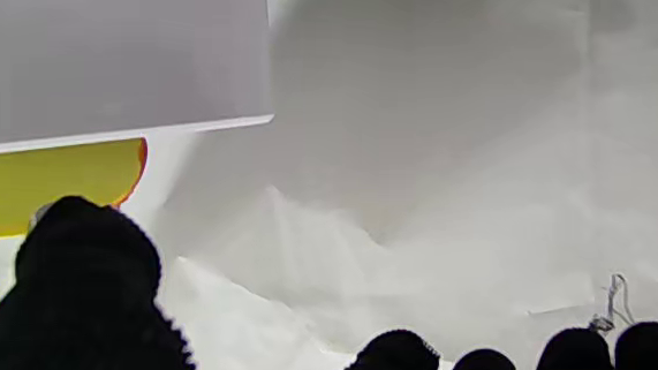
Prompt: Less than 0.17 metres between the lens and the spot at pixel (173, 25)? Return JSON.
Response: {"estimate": false}

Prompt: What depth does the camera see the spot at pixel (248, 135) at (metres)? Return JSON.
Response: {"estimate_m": 0.896}

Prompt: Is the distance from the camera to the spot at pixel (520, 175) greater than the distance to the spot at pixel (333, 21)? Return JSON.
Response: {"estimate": false}

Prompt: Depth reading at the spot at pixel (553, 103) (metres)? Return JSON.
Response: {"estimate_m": 0.630}

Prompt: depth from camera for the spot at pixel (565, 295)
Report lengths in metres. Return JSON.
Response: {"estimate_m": 0.636}

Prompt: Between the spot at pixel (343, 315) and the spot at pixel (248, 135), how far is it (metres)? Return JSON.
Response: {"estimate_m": 0.284}

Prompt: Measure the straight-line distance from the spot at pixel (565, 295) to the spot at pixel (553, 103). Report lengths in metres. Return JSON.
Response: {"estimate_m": 0.199}

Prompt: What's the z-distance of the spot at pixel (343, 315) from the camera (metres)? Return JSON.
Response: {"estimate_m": 0.788}

